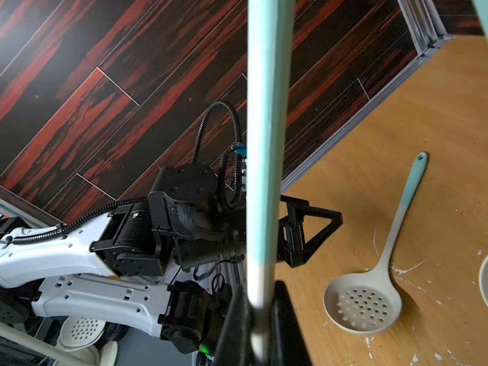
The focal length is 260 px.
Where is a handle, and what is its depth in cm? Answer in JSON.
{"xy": [422, 160], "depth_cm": 46.3}
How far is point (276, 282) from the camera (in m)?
0.091
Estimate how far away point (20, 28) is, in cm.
50.9
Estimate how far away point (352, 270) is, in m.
0.434
